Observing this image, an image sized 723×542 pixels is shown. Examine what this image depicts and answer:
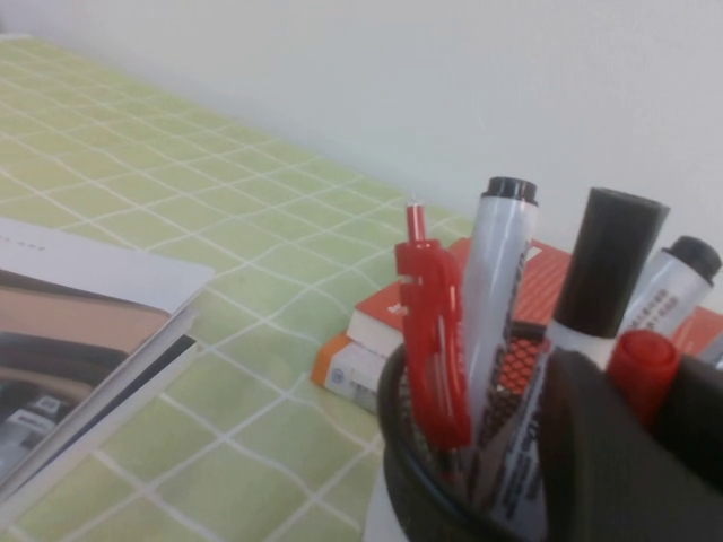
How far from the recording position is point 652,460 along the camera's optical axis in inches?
3.10

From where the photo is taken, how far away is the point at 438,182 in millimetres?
557

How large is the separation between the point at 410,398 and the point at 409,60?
42.0cm

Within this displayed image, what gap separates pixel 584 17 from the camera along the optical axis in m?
0.450

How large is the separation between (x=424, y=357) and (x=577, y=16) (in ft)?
1.223

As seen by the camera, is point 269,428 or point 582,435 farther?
point 269,428

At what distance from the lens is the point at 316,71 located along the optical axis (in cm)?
58.8

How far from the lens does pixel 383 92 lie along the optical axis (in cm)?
55.7

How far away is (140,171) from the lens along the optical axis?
0.500 meters

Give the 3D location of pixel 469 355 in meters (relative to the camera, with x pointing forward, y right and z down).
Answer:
(0.174, 0.030, 0.020)

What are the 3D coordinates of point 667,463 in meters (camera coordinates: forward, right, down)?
(0.078, 0.036, 0.021)

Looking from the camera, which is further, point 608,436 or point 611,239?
point 611,239

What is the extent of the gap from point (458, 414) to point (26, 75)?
637 millimetres

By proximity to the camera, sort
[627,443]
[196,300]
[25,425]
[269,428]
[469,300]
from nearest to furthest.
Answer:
[627,443] < [469,300] < [25,425] < [269,428] < [196,300]

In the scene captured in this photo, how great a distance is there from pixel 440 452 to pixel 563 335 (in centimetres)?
4.0

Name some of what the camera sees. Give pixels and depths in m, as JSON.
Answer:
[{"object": "black-capped marker", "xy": [604, 265], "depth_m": 0.147}, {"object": "red clip pen", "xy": [435, 340], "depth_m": 0.159}, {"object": "red marker", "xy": [643, 359], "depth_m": 0.110}, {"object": "grey marker", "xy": [497, 283], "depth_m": 0.173}]

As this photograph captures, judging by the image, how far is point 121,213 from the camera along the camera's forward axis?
434 millimetres

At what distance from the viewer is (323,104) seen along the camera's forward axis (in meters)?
0.595
